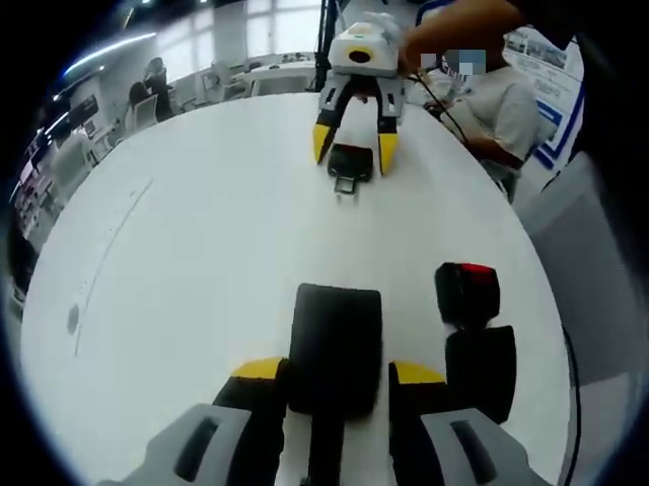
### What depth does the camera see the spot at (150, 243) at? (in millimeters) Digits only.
169

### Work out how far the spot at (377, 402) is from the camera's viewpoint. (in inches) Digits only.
4.6

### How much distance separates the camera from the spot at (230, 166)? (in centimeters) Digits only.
24.8

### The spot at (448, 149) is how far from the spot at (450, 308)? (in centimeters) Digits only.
36.1

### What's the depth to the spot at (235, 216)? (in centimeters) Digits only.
19.6

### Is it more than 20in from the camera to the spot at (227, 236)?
no

